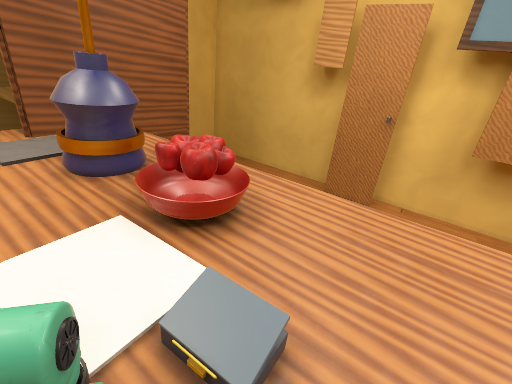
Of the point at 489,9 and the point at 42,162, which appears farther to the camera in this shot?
the point at 489,9

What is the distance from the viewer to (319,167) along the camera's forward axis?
12.531ft

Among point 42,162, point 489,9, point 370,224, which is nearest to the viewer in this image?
point 370,224

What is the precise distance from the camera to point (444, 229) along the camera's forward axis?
9.740 feet

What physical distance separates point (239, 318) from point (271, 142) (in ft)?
12.479

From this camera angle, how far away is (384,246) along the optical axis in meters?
0.888

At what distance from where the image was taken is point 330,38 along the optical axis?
2965 millimetres

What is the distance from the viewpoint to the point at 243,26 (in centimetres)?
380.3

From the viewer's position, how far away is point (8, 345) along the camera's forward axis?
19.1 cm

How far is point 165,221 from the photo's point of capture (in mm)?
896

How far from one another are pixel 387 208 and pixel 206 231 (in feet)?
9.946

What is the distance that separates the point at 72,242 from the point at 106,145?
0.507 m

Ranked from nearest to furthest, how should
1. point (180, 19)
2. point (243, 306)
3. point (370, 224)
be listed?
point (243, 306)
point (370, 224)
point (180, 19)

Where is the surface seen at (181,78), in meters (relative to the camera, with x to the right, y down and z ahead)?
(-0.630, -0.960, 2.248)

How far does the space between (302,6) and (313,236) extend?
343.3 centimetres

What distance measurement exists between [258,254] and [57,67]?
1.634 m

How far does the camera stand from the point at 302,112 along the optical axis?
145.94 inches

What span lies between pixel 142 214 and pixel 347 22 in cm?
300.4

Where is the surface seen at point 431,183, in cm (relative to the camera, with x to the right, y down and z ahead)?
(204.3, -9.9, 309.6)

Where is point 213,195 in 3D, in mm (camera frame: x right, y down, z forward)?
(-172, 14, 1077)

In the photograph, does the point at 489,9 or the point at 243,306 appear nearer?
the point at 243,306

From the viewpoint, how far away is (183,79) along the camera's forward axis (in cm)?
226.8

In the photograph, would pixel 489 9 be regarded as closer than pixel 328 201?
No
